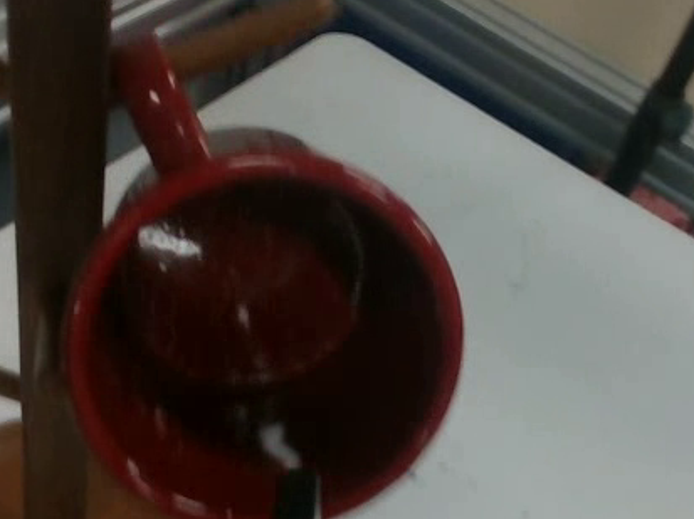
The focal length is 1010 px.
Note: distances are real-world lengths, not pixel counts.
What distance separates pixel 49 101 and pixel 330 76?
53.2 centimetres

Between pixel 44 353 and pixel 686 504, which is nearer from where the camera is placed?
pixel 44 353

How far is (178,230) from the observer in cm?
32.7

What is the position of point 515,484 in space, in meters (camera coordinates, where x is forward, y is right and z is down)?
(0.538, 0.090, 0.121)

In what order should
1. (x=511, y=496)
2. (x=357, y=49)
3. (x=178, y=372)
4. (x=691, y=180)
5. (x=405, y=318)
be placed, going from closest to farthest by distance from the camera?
(x=405, y=318) → (x=178, y=372) → (x=511, y=496) → (x=357, y=49) → (x=691, y=180)

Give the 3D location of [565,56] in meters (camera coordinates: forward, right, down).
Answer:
(0.942, 0.200, -0.186)

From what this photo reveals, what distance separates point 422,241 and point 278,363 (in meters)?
0.11

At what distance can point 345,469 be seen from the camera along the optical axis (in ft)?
0.91

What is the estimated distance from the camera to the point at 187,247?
1.082 ft

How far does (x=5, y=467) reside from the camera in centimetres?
47.0

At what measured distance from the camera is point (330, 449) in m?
0.29

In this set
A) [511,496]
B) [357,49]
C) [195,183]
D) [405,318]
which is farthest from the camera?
[357,49]

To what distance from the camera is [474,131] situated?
0.76 metres

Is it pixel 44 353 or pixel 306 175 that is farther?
pixel 44 353

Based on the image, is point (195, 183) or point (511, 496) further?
point (511, 496)

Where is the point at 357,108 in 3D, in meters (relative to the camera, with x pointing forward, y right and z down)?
(0.744, 0.007, -0.110)

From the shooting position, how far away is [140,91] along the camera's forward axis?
0.25 m

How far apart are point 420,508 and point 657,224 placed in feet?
1.04

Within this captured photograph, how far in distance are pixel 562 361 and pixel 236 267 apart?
0.33 metres

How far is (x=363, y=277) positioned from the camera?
0.33 meters

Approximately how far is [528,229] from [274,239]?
386mm

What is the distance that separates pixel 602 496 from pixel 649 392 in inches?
3.56

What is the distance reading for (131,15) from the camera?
0.87 metres
